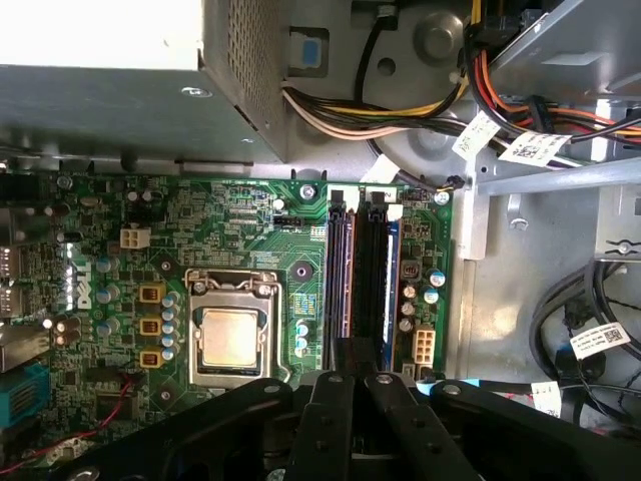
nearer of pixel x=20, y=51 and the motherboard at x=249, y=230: pixel x=20, y=51
